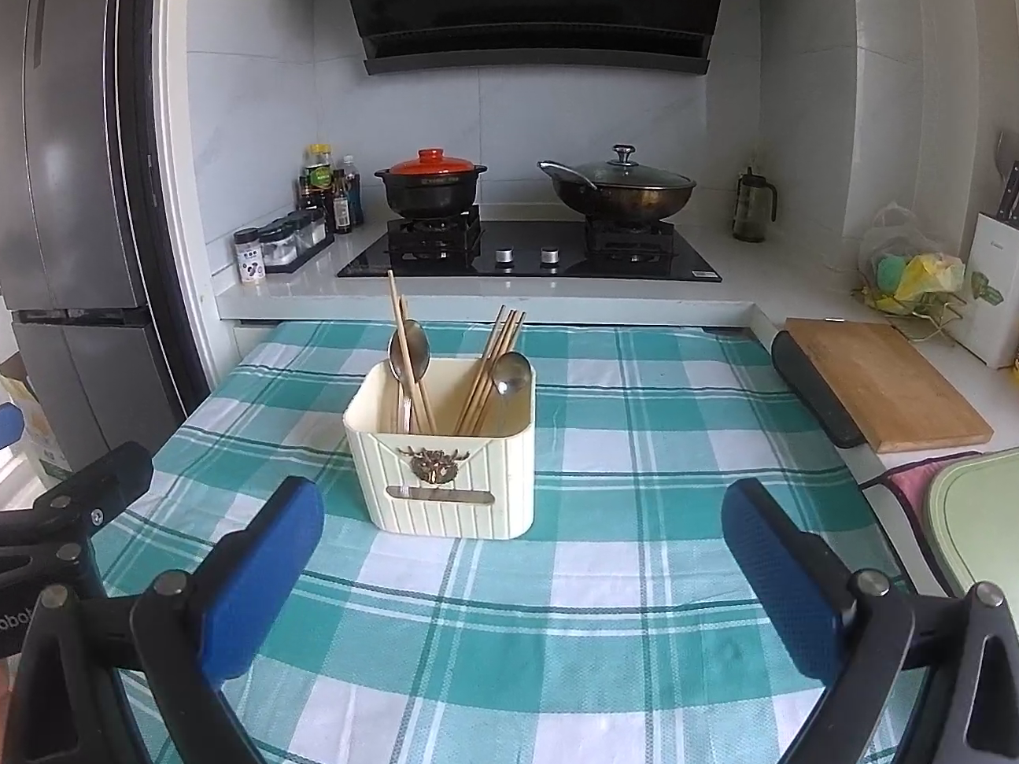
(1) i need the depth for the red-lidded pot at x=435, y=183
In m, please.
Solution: Approximately 0.97 meters.
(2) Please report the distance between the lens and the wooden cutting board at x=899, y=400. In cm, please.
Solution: Approximately 45 centimeters.
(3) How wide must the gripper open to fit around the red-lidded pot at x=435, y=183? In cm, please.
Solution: Approximately 21 centimeters.
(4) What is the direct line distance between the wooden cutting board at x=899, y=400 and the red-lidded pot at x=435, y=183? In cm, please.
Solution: Approximately 91 centimeters.
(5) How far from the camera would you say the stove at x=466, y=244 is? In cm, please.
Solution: Approximately 102 centimeters.
